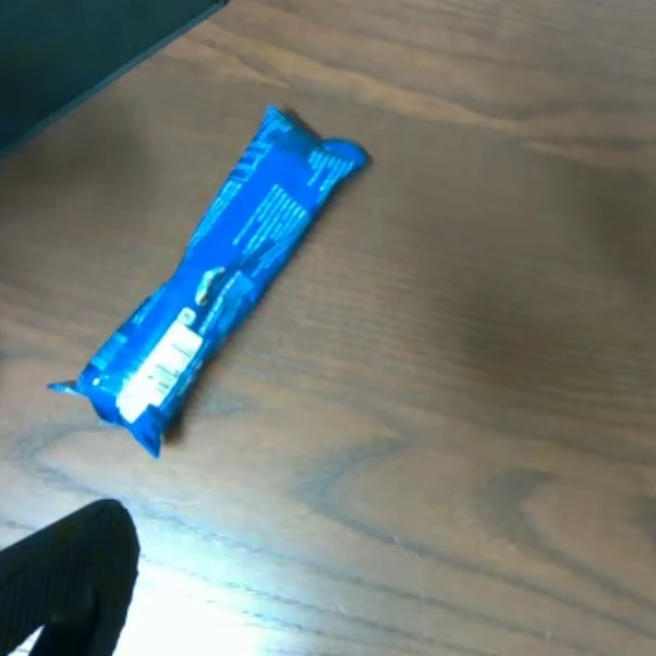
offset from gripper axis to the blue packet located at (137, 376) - 12 cm left; 6 cm down.
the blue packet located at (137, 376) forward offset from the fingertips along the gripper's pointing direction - 16 cm.
